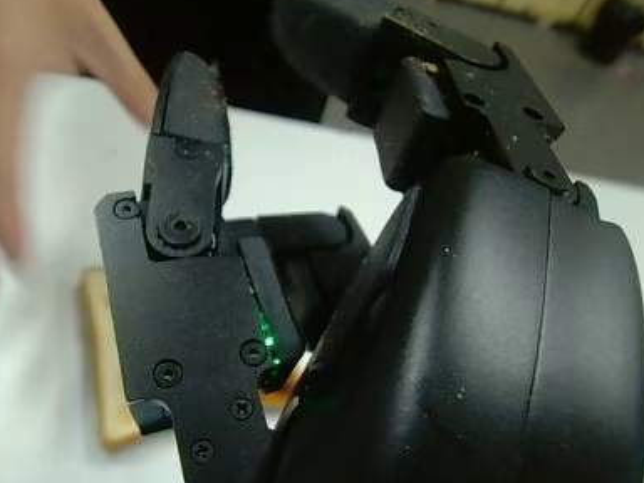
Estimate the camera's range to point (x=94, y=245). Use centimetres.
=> 33.6
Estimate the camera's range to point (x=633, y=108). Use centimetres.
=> 253.5
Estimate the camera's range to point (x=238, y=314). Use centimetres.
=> 7.8
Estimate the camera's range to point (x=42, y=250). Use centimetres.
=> 32.1
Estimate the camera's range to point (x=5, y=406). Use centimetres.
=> 25.2
